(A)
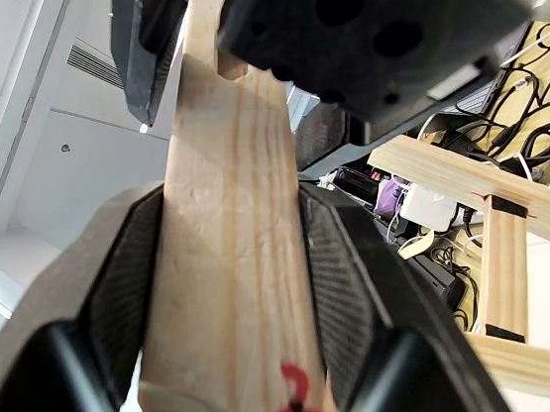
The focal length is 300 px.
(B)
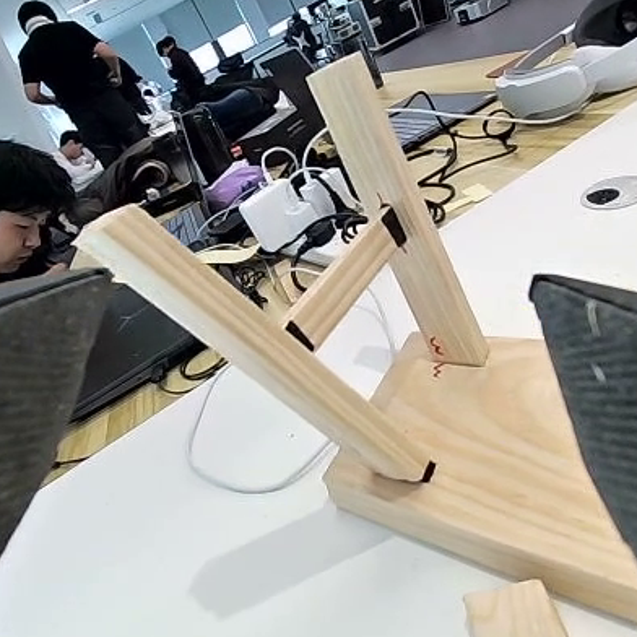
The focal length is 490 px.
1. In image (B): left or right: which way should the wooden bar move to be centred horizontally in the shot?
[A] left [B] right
[B]
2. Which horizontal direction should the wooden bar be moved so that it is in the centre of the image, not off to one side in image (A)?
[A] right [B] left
[B]
